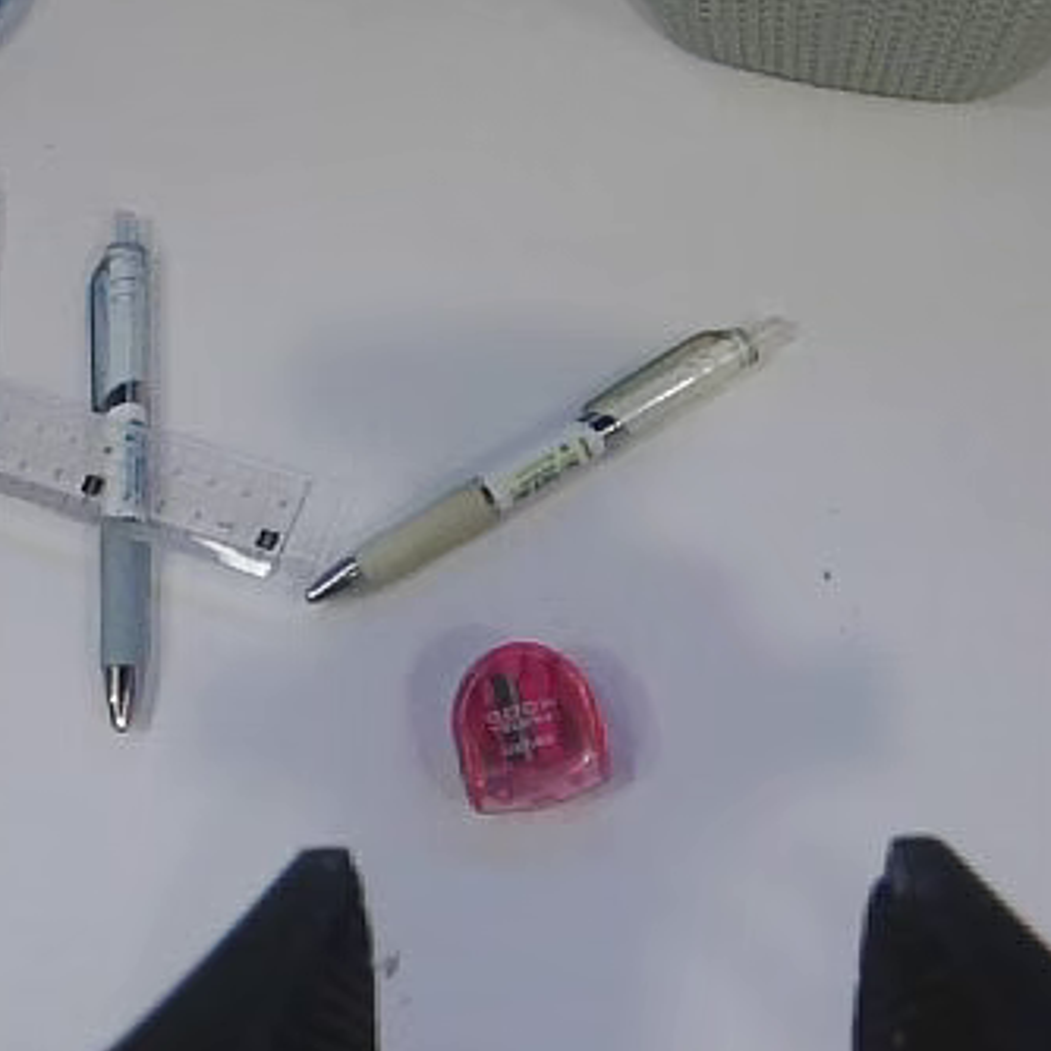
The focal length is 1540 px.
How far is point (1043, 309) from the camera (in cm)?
42.9
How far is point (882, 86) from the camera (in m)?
0.44
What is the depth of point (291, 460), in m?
0.42
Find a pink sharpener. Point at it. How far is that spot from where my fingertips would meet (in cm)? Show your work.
Where the fingertips would meet: at (604, 887), depth ≈ 12.1 cm
Pink sharpener: at (533, 728), depth ≈ 37.9 cm
Forward = object depth − fingertip depth = 37.9 − 12.1 = 25.8 cm
Right of the fingertips ≈ -2.0 cm
Down from the fingertips ≈ 1.5 cm
Total distance = √(forward² + right² + down²) = √(25.8² + (-2.0)² + 1.5²) = 25.9 cm
